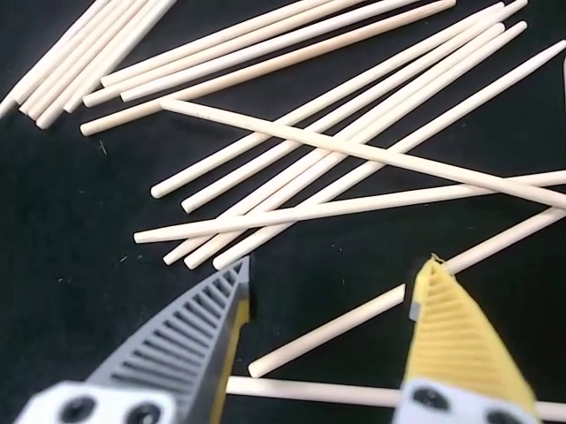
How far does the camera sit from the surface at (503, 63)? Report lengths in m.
0.190 meters
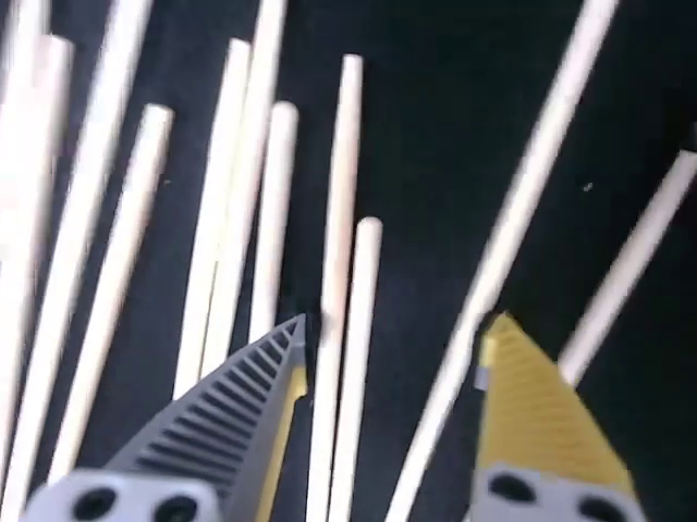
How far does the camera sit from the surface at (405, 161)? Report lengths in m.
0.123 meters
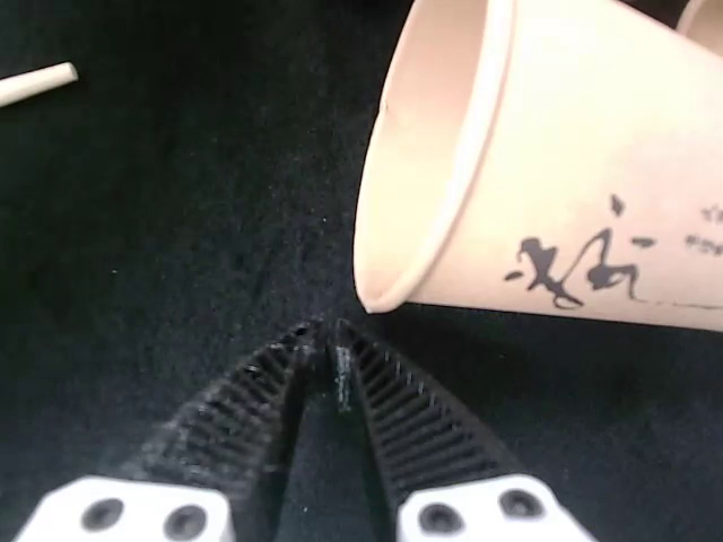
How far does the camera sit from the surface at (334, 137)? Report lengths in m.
0.146 meters
